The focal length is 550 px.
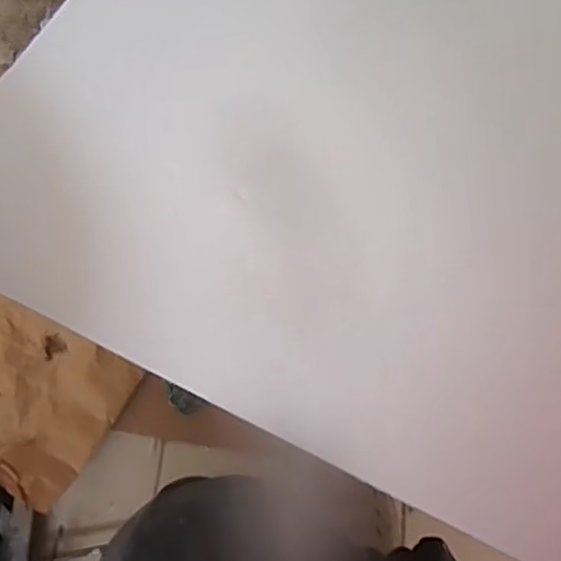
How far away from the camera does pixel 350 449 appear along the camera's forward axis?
34.8 centimetres

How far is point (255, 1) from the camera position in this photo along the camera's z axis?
446mm

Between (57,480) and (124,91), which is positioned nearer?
(124,91)

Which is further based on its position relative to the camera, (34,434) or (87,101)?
(34,434)

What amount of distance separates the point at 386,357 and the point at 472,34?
26.6cm

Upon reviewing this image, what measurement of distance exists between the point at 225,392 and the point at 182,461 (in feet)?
1.33

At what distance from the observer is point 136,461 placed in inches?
27.74

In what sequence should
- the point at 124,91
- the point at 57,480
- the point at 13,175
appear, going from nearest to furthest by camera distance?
the point at 13,175 → the point at 124,91 → the point at 57,480

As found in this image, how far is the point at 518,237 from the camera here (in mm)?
399

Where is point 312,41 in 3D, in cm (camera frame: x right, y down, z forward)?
(2.6, -19.7, 43.4)

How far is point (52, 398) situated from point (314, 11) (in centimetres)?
53.3

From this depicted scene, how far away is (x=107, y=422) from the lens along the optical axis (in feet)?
2.24

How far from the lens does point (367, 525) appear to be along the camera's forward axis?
661mm

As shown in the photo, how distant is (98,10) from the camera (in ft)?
1.36

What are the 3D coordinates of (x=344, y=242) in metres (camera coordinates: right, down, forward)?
(0.043, -0.028, 0.388)

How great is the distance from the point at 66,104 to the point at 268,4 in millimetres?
193

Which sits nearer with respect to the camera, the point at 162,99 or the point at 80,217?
the point at 80,217

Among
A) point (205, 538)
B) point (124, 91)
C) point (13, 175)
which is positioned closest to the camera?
point (205, 538)

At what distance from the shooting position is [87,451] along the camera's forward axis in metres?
0.67

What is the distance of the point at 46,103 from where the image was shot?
37.5 centimetres

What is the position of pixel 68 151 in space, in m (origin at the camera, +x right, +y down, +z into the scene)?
(-0.148, -0.090, 0.367)

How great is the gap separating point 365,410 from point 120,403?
1.375 feet

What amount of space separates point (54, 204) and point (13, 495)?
1.458 feet
